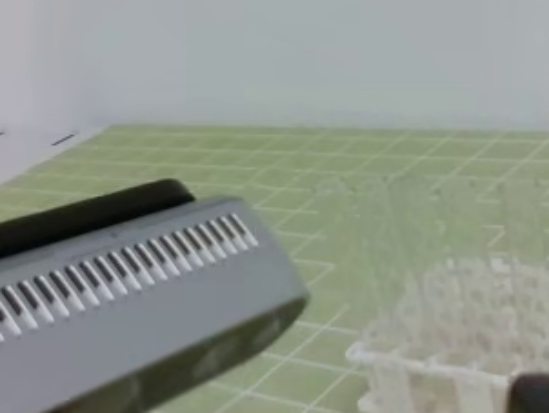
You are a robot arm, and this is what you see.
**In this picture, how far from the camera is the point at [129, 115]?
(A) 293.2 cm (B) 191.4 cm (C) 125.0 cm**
C

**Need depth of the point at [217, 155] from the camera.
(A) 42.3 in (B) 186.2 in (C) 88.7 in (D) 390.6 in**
A

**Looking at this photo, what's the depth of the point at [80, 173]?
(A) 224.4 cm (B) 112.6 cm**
B

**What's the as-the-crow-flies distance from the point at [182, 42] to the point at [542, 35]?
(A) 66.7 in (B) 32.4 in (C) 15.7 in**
C

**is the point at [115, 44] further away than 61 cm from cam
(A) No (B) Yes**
B

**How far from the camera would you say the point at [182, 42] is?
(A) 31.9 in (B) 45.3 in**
B

